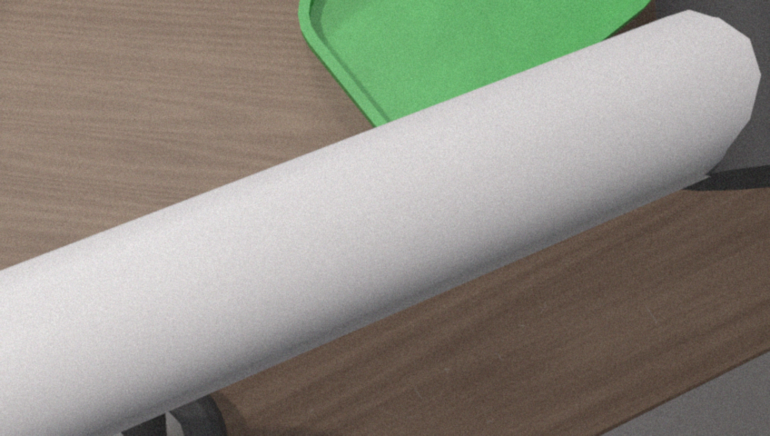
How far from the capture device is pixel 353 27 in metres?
0.82

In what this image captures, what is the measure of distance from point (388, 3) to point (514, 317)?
0.558ft

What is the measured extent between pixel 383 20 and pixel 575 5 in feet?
0.32

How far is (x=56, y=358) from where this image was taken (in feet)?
1.23

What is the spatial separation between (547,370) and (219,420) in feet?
0.54

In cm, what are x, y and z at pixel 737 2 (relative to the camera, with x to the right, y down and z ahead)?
(9.8, -6.0, 45.6)

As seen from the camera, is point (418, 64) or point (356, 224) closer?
point (356, 224)

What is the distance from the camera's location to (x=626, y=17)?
2.665ft

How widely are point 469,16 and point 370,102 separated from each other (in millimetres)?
66

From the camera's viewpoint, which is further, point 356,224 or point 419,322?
point 419,322

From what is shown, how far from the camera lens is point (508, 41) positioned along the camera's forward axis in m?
0.82

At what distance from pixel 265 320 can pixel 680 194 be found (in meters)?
0.46

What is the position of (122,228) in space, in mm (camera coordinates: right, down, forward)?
(-64, 3, 398)

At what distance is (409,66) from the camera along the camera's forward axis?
82.3 centimetres

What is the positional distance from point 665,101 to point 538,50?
0.39 meters

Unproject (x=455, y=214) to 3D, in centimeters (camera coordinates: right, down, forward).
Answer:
(1.8, -0.1, 41.5)

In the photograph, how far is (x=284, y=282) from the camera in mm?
396

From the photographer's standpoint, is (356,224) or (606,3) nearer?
(356,224)

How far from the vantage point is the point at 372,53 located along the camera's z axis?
0.82m

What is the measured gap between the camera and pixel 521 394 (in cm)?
81.1

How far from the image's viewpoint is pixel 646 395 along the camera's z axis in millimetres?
811
